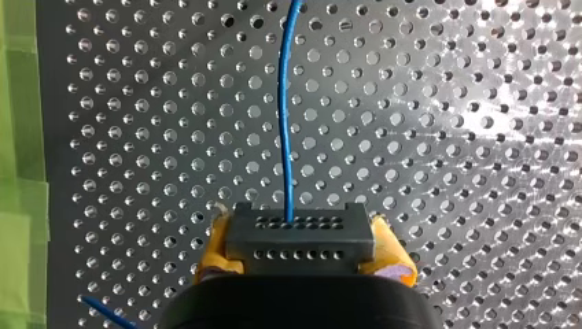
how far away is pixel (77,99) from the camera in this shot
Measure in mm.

296 millimeters

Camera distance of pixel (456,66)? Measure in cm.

28.0 centimeters

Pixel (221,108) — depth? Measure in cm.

29.2 centimeters

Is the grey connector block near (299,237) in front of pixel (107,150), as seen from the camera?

yes

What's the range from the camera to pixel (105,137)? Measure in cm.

29.9 centimeters

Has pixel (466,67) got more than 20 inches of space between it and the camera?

no

